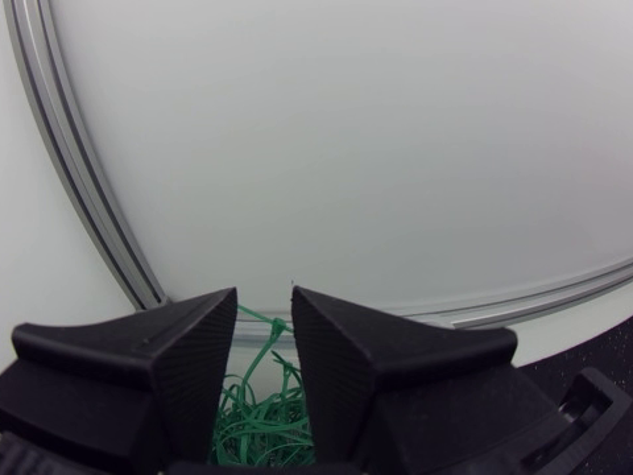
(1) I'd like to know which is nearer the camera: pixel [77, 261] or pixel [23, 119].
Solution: pixel [23, 119]
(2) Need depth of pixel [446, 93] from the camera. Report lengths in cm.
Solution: about 24.7 centimeters
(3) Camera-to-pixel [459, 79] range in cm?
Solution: about 23.8 centimeters
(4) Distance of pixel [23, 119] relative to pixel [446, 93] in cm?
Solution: about 43.7 centimeters
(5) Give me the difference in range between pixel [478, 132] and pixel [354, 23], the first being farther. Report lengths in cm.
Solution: about 6.0 centimeters
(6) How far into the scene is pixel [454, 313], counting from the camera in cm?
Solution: about 42.1 centimeters
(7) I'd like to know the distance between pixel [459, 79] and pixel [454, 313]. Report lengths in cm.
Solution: about 32.9 centimeters
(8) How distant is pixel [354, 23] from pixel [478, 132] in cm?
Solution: about 16.7 centimeters
